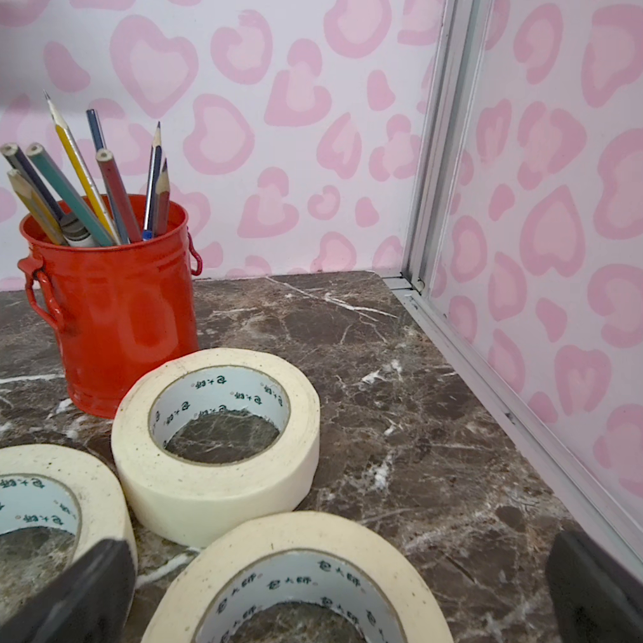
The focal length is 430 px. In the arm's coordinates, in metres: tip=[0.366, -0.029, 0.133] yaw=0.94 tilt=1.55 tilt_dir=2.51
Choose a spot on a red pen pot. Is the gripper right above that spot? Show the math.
Red pen pot: at (118, 314)
Spot straight below the gripper: below the image
Gap right in the image ≈ -0.125 m
Gap up in the image ≈ 0.161 m
Image right, in the arm's axes = (cos(yaw), sin(yaw)) = (cos(0.94), sin(0.94)) = (0.590, 0.808)
Image up, in the arm's axes = (-sin(yaw), cos(yaw)) = (-0.808, 0.590)
Move = gap right × image right + gap up × image up = -0.125 × (0.590, 0.808) + 0.161 × (-0.808, 0.590) = (-0.204, -0.006) m
New position = tip + move = (0.366, -0.029) + (-0.204, -0.006) = (0.162, -0.035) m
Distance to move = √((-0.204)² + (-0.006)²) = 0.204 m
Lined up (within 0.02 m)? 0.204 ≥ 0.02, so no
